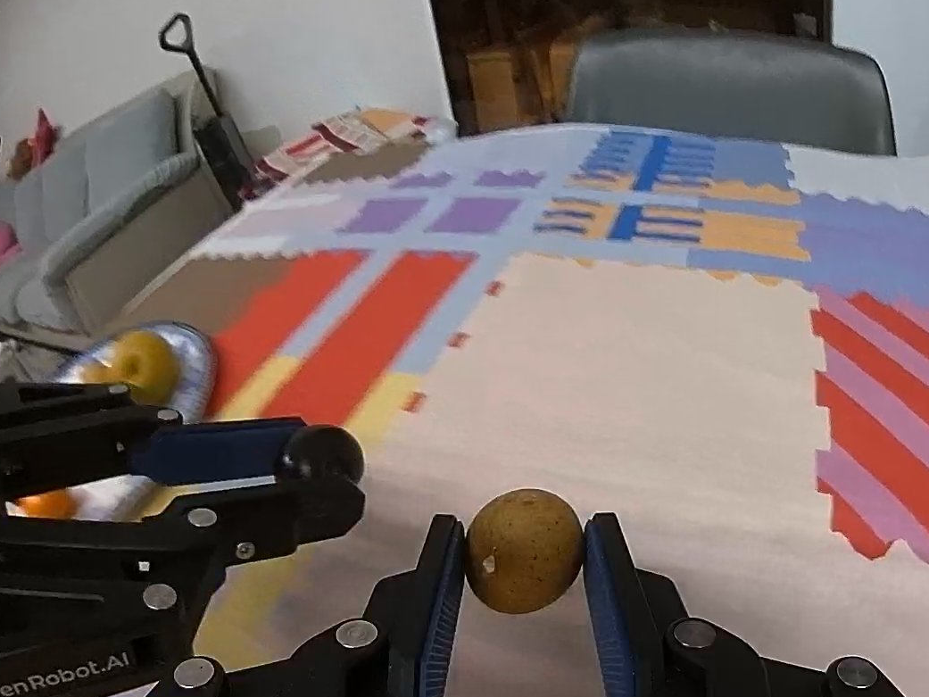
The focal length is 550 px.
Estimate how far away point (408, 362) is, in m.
0.285
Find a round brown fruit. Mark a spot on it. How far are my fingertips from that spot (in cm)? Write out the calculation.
Where the fingertips would meet: at (528, 534), depth: about 12.9 cm
Round brown fruit: at (526, 539), depth: about 10.7 cm
Ahead = object depth - fingertip depth = 10.7 - 12.9 = -2.2 cm
Right of the fingertips: about 0.0 cm
Down from the fingertips: about -0.5 cm
Total distance = sqrt(ahead^2 + right^2 + down^2) = sqrt((-2.2)^2 + 0.0^2 + (-0.5)^2) = 2.3 cm
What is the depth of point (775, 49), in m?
0.467
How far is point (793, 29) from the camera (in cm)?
88.6
